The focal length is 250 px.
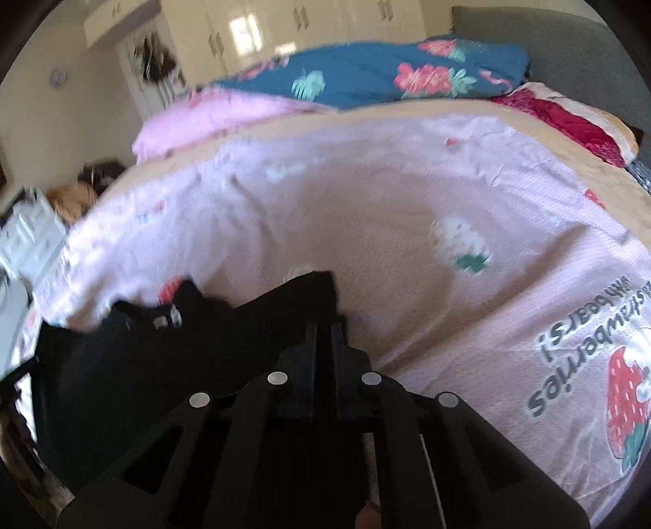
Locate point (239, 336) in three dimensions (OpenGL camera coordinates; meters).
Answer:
(-0.060, -0.049, -0.166)

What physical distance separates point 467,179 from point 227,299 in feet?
1.02

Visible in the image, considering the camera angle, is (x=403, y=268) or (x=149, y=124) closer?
(x=403, y=268)

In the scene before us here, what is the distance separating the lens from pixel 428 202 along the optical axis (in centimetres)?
24.8

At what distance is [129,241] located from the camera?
1.121 ft

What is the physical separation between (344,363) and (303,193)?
0.26 meters

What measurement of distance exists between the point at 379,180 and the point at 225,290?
0.704 feet

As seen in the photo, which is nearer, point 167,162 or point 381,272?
point 381,272

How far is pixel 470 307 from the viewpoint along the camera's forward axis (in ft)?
0.52

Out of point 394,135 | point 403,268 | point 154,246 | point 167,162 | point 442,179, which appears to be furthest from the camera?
point 167,162

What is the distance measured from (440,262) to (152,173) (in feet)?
3.17

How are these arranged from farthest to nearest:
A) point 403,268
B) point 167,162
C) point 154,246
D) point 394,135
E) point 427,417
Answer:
point 167,162, point 394,135, point 154,246, point 403,268, point 427,417

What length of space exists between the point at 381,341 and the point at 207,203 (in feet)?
1.10

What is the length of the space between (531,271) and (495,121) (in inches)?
15.53

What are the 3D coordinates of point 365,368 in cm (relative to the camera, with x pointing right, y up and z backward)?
(1.5, -3.6, -8.2)

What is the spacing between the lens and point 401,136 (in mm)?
364

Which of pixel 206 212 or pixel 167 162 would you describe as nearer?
pixel 206 212

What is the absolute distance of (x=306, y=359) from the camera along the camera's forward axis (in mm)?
84

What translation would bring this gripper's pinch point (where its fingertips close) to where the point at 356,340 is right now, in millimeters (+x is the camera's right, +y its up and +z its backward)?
(22, -14, -37)

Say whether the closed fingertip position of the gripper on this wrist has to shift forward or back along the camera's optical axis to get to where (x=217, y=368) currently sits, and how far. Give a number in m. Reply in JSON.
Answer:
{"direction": "forward", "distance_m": 0.022}

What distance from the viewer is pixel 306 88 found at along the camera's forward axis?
25.63 inches

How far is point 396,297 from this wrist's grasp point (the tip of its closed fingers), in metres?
0.08

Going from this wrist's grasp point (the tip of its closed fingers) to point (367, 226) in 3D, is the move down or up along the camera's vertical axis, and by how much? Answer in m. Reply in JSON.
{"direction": "up", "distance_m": 0.077}

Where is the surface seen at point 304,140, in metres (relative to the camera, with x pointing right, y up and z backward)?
(-0.034, 0.226, -0.405)

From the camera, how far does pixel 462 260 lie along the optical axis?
0.626 ft

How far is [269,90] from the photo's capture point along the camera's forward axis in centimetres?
70.2

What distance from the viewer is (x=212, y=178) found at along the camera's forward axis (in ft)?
1.41
